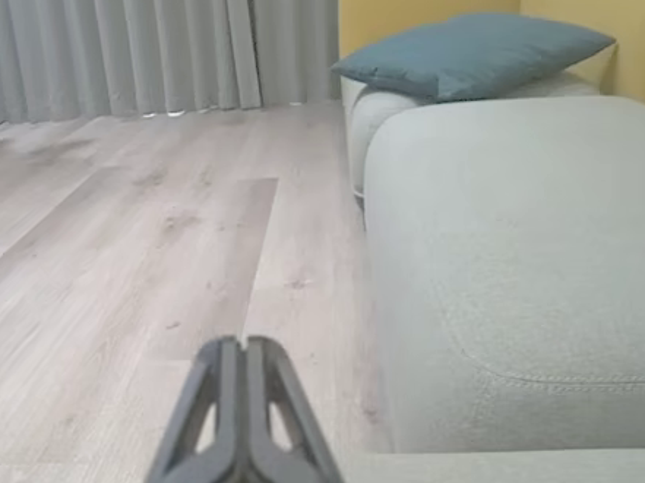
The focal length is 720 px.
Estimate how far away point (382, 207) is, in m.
1.177
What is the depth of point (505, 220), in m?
0.830
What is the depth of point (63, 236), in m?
2.059
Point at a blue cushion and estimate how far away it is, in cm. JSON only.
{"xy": [461, 59], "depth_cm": 156.9}
